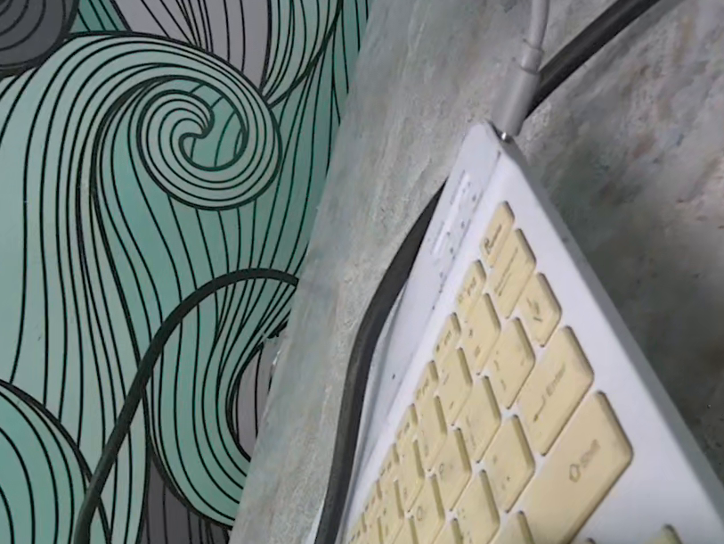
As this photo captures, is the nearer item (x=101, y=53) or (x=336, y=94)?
(x=101, y=53)

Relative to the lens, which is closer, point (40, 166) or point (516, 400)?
point (516, 400)

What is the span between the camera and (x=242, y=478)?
1.657ft

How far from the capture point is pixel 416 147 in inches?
13.56

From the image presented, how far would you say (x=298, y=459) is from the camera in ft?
1.176

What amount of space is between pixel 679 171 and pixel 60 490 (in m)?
0.457

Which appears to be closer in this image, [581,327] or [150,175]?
[581,327]

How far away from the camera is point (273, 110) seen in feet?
1.849

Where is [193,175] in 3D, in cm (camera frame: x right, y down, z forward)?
(-11.9, -6.6, 53.2)

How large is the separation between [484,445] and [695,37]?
0.409 ft

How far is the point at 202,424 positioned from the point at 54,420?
0.090 meters

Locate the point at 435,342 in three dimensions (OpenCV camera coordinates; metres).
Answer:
(0.022, 0.019, 0.172)

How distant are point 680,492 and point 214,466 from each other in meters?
0.468

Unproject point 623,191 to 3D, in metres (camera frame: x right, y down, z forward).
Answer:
(0.078, -0.023, 0.170)

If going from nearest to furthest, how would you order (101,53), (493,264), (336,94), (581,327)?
(581,327) < (493,264) < (101,53) < (336,94)

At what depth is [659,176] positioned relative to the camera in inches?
6.20

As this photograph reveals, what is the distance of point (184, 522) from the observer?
0.489m

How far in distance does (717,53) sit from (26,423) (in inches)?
18.49

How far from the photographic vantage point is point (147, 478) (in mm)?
486

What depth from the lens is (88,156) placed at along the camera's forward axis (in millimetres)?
510

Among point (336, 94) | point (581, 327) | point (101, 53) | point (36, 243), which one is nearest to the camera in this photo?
point (581, 327)

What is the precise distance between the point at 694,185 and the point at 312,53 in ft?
1.574

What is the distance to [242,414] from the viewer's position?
515mm
